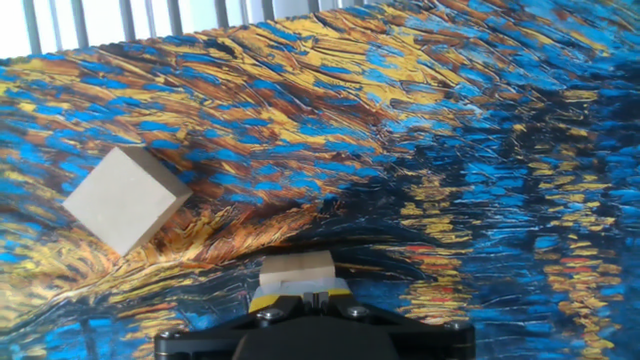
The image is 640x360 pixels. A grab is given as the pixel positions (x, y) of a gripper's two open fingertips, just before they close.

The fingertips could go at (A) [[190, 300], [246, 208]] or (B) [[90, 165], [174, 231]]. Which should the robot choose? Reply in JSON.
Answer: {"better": "B", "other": "misses"}

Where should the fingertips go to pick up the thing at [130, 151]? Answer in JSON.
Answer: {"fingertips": [[94, 163], [172, 231]]}

